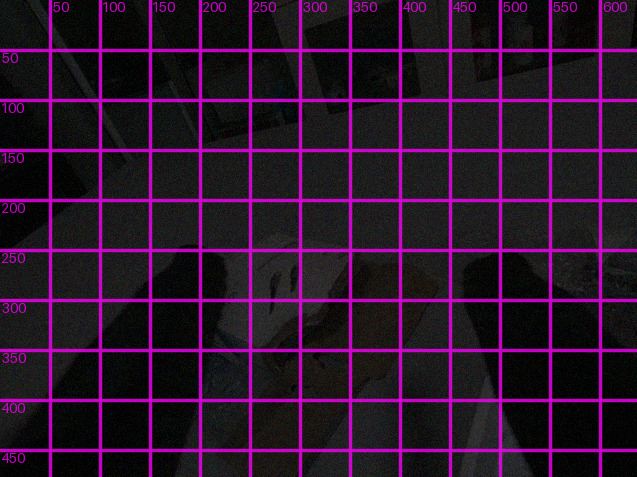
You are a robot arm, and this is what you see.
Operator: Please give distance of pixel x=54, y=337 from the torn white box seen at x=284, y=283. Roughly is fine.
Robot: about 24cm
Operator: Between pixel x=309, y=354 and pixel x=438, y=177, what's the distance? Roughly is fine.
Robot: about 23cm
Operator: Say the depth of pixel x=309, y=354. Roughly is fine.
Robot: about 25cm
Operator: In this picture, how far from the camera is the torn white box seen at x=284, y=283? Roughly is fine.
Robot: about 28cm
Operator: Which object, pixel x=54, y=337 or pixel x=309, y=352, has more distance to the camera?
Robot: pixel x=54, y=337
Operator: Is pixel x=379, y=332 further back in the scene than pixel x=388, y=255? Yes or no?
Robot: no
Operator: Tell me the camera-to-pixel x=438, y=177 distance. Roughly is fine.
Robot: about 39cm
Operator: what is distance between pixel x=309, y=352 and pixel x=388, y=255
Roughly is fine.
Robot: about 10cm
